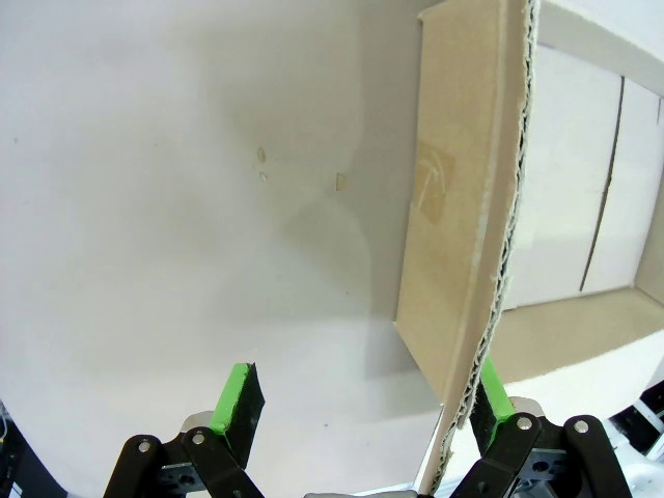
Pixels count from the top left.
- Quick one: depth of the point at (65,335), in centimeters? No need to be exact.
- approx. 26cm
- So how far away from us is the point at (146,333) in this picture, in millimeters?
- approx. 274mm
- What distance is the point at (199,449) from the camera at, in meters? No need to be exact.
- approx. 0.09m
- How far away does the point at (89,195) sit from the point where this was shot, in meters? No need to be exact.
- approx. 0.22m
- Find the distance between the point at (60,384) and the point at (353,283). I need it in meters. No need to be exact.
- approx. 0.29m
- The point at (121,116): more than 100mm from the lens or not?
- yes
